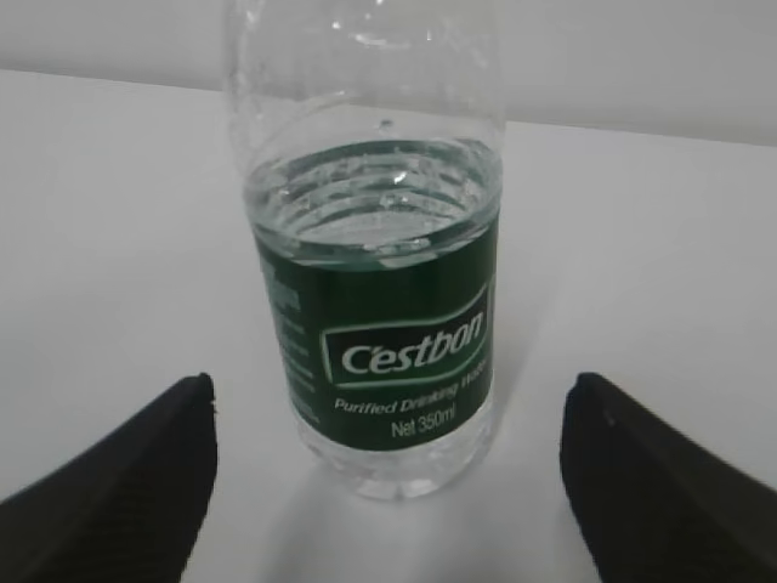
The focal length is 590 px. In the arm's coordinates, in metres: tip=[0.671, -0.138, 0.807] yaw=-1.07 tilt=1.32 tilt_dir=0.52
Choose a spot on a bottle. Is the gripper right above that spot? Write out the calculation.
Bottle: at (375, 305)
Going straight down, the gripper lands at: (394, 528)
Error right in the picture ≈ -0.002 m
Error up in the picture ≈ 0.011 m
Picture right, in the arm's axes = (cos(yaw), sin(yaw)) = (cos(-1.07), sin(-1.07)) = (0.480, -0.877)
Picture up, in the arm's axes = (-sin(yaw), cos(yaw)) = (0.877, 0.480)
Move = error right × picture right + error up × picture up = -0.002 × (0.480, -0.877) + 0.011 × (0.877, 0.480) = (0.009, 0.007) m
Goal = tip + move = (0.671, -0.138) + (0.009, 0.007) = (0.680, -0.131) m
Length of the move = √(0.009² + 0.007²) = 0.011 m
Lined up (within 0.02 m)? 0.011 < 0.02, so yes
